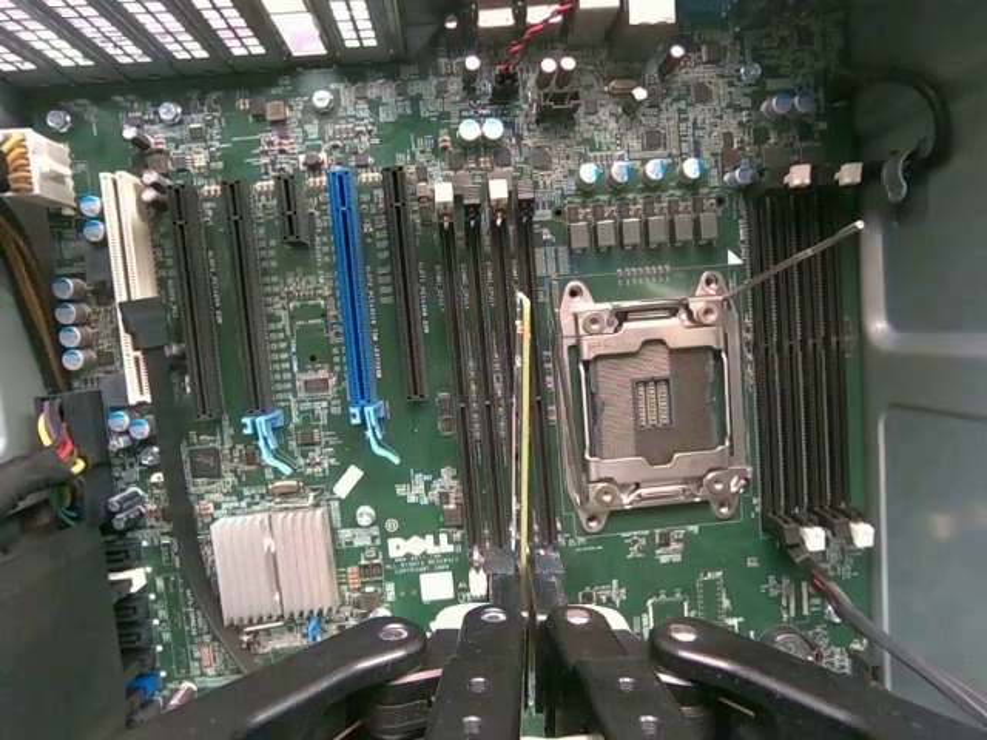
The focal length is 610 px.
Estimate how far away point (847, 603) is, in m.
0.222
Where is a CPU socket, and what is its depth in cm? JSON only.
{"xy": [653, 369], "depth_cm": 24.8}
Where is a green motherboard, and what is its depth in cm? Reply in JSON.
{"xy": [409, 540], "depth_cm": 25.2}
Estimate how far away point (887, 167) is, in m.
0.232
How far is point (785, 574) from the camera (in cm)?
26.1
